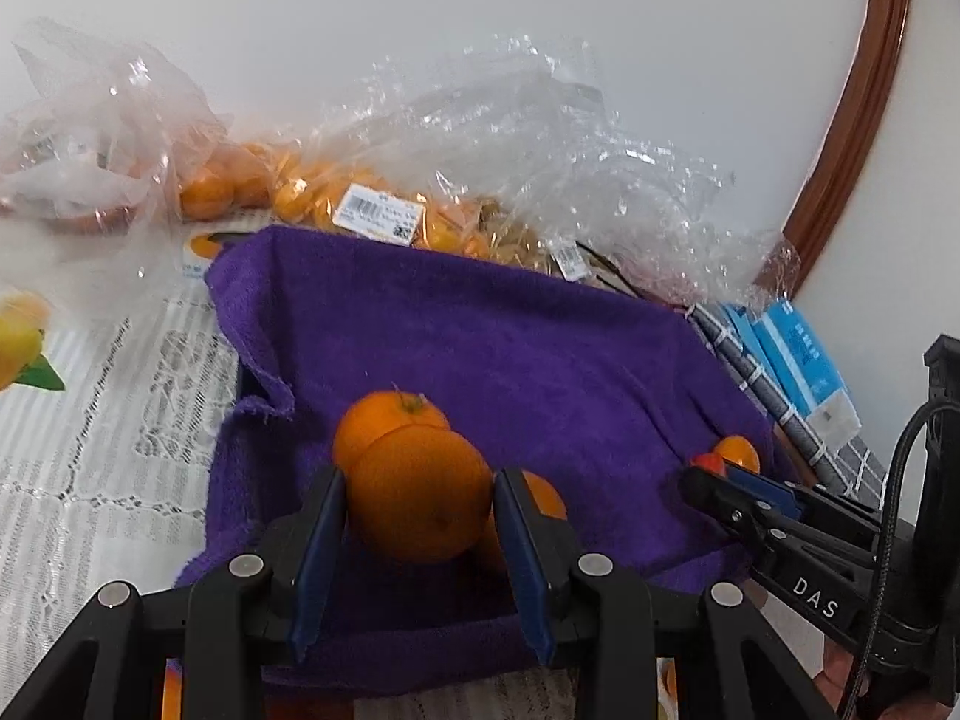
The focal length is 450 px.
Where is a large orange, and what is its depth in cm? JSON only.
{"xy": [419, 489], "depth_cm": 11.4}
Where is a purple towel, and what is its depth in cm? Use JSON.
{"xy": [588, 388], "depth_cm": 26.9}
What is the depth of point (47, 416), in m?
0.139
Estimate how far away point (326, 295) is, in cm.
23.4
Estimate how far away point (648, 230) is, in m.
0.427
